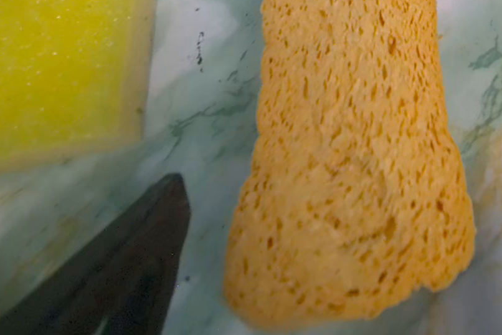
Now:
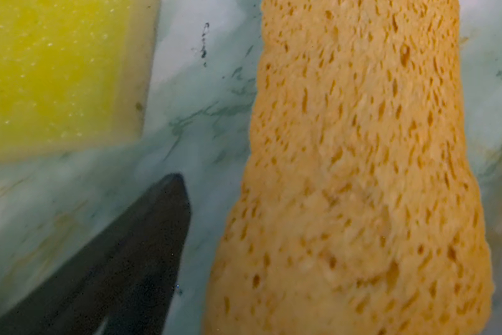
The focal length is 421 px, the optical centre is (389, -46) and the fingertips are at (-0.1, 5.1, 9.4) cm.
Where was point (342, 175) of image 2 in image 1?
[342, 149]
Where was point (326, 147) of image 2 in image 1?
[326, 126]
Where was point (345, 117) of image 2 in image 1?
[342, 99]
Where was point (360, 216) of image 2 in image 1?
[359, 183]
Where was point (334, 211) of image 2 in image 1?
[335, 180]
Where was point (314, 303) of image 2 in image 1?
[323, 257]
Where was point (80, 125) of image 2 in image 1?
[89, 126]
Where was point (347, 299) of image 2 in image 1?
[351, 252]
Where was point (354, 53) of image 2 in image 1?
[347, 45]
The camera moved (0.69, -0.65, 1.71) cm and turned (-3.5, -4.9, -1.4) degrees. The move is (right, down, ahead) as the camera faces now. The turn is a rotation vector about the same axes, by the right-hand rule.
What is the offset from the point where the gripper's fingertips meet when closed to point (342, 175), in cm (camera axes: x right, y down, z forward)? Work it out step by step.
Match in image 1: (342, 149)
Lens distortion: small
Corrected for the turn = (342, 149) rotated by (3.5, 4.9, 1.4) degrees = (375, 117)
Disparity in y = 117 - 175 = -58 px
Pixels from centre = 117 - (-46) = 163 px
Depth = (focal length * move down - pixels from centre * move ahead) / disparity = (421 * (-0.65) - 163 * 1.71) / (-58) = (-273.65 - 278.73) / (-58) = -552.38 / (-58) = 9.5 cm
Right of the camera ~ -1.1 cm
Down from the camera ~ 4.7 cm
From the fingertips = (right, down, depth) - fingertips = (-1.1, 4.7, 9.5) - (-0.1, 5.1, 9.4) = (-1.0, -0.4, 0.1) cm
Between the fingers? yes
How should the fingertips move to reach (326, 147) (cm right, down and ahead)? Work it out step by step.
Match in image 1: (326, 126)
Lens distortion: small
Corrected for the turn = (326, 126) rotated by (3.5, 4.9, 1.4) degrees = (360, 94)
Disparity in y = 94 - 147 = -53 px
Pixels from centre = 94 - (-46) = 140 px
Depth = (focal length * move down - pixels from centre * move ahead) / disparity = (421 * (-0.65) - 140 * 1.71) / (-53) = (-273.65 - 239.4) / (-53) = -513.05 / (-53) = 9.7 cm
Right of the camera ~ -1.5 cm
Down from the camera ~ 4.2 cm
From the fingertips = (right, down, depth) - fingertips = (-1.5, 4.2, 9.7) - (-0.1, 5.1, 9.4) = (-1.4, -0.9, 0.3) cm
Between the fingers? maybe
